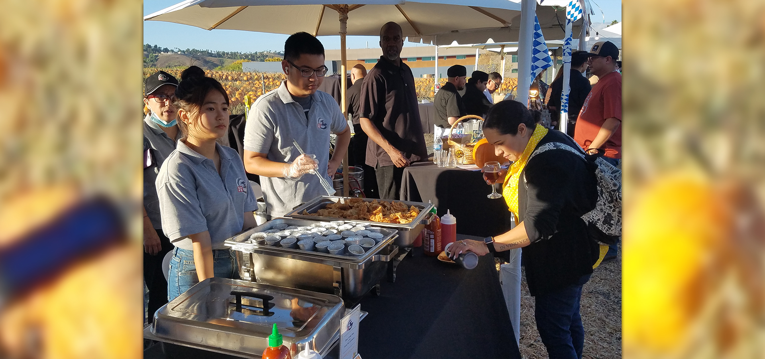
- Depth order question: does the wicker basket come after the person wearing face mask at pixel (152, 165) going away from the camera? (yes/no)
- Yes.
- What is the distance between the camera and the patterned backpack? Round it.
- ~209 centimeters.
- Which object has the greater depth, pixel (410, 143) or the metal serving tray at pixel (312, 263)?
- Pixel (410, 143).
- How far off is the metal tongs from whoever took this picture? Round it.
- ~248 centimeters.
- Pixel (358, 273) and the yellow polka dot scarf: which is further from the camera?
- The yellow polka dot scarf.
